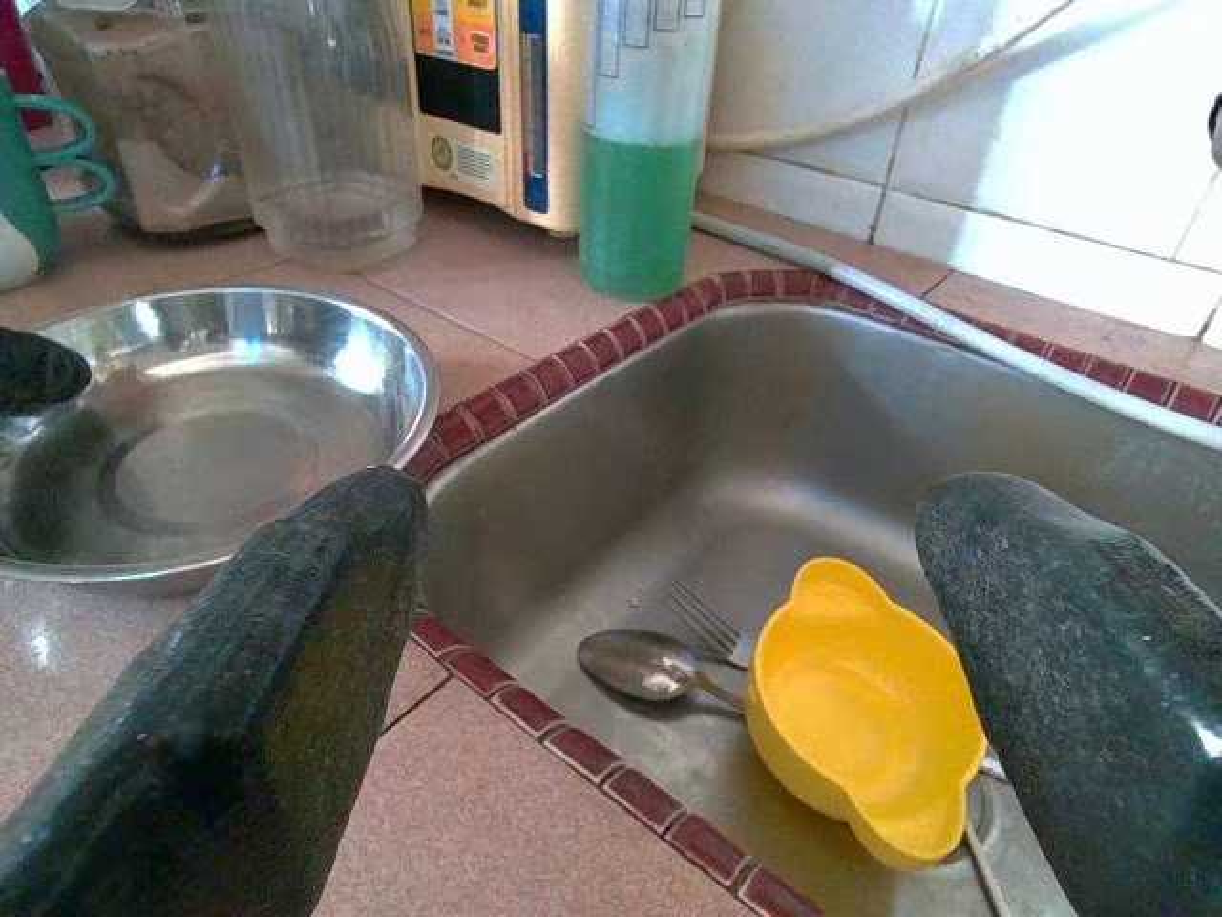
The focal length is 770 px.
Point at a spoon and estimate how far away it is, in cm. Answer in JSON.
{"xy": [640, 665], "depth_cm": 41.4}
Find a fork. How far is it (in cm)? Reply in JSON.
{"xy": [707, 621], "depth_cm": 44.9}
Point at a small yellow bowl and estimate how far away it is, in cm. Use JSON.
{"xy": [862, 711], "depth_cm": 39.0}
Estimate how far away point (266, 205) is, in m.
0.427
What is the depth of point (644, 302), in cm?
42.5
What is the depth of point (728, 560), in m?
0.482
